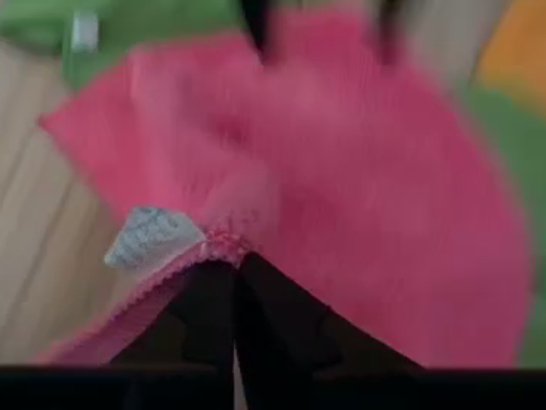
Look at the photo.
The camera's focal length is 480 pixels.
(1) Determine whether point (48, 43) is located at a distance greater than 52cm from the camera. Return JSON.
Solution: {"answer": false}
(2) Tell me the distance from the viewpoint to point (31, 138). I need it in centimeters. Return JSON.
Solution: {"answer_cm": 29.1}
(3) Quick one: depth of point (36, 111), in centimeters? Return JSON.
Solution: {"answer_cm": 29.6}
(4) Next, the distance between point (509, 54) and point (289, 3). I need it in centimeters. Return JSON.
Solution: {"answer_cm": 14.4}
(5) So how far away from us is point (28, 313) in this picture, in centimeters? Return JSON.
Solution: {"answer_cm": 26.0}
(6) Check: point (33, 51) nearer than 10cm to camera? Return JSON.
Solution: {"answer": false}
